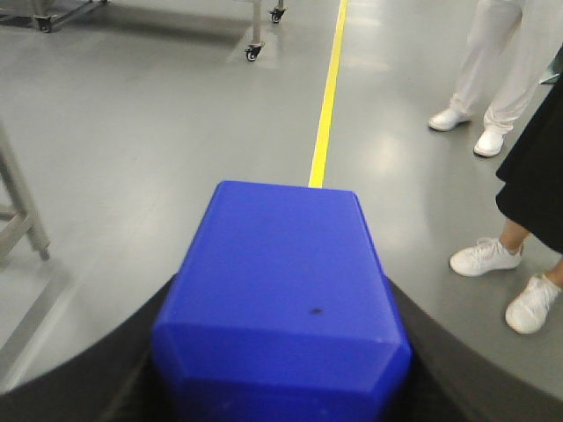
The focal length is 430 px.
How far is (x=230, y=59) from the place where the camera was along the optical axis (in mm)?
2672

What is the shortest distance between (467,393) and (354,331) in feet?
0.070

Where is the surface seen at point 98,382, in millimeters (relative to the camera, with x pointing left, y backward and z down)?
(30, -73, 31)

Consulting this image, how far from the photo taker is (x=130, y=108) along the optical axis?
2152mm

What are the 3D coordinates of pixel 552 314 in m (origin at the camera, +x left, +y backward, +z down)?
(-0.843, -1.361, 0.366)

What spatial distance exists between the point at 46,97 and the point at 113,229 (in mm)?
1079

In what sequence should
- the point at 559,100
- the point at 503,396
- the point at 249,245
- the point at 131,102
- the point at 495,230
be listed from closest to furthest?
the point at 503,396, the point at 249,245, the point at 559,100, the point at 495,230, the point at 131,102

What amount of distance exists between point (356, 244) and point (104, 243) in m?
1.494

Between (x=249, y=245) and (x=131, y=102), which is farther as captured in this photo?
(x=131, y=102)

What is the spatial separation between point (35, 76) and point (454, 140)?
2195 mm

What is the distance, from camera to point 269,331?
0.080 meters

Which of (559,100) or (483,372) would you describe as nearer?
(483,372)

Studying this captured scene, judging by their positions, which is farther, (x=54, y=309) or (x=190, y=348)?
(x=54, y=309)

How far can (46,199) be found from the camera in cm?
161.5

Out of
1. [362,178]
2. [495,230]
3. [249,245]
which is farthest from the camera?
[362,178]

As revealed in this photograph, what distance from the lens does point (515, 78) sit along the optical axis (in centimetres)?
186.6

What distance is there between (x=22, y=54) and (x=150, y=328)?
9.865ft

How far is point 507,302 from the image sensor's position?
138.5 centimetres

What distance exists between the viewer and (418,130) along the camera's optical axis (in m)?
2.158

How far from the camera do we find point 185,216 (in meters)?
1.585

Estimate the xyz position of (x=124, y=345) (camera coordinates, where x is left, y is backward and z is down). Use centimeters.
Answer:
(2.9, -8.1, 2.8)

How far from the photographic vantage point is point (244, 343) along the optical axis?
7.9 cm

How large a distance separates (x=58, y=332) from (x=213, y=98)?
1.427m
